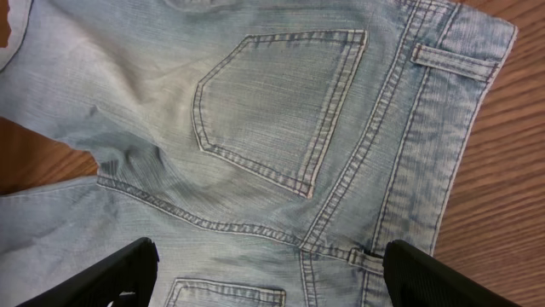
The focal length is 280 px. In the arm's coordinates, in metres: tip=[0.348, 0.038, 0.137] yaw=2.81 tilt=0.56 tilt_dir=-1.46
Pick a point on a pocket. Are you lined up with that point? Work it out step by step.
Pocket: pixel (271, 93)
Where the gripper would land: (315, 205)
Error right in the image ≈ -0.040 m
Error up in the image ≈ 0.101 m
Image right, in the arm's axes = (cos(yaw), sin(yaw)) = (cos(2.81), sin(2.81)) = (-0.946, 0.326)
Image up, in the arm's axes = (-sin(yaw), cos(yaw)) = (-0.326, -0.946)
Move = error right * image right + error up * image up = -0.040 * (-0.946, 0.326) + 0.101 * (-0.326, -0.946) = (0.005, -0.109) m
New position = tip + move = (0.348, 0.038) + (0.005, -0.109) = (0.353, -0.071) m
Length of the move = sqrt(0.005^2 + (-0.109)^2) = 0.109 m
Lined up (within 0.02 m)? 0.109 >= 0.02, so no
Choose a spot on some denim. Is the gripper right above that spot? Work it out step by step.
Denim: pixel (269, 118)
Where the gripper would land: (315, 205)
Error right in the image ≈ -0.042 m
Error up in the image ≈ 0.078 m
Image right, in the arm's axes = (cos(yaw), sin(yaw)) = (cos(2.81), sin(2.81)) = (-0.946, 0.326)
Image up, in the arm's axes = (-sin(yaw), cos(yaw)) = (-0.326, -0.946)
Move = error right * image right + error up * image up = -0.042 * (-0.946, 0.326) + 0.078 * (-0.326, -0.946) = (0.014, -0.087) m
New position = tip + move = (0.348, 0.038) + (0.014, -0.087) = (0.362, -0.049) m
Length of the move = sqrt(0.014^2 + (-0.087)^2) = 0.088 m
Lined up (within 0.02 m)? 0.088 >= 0.02, so no
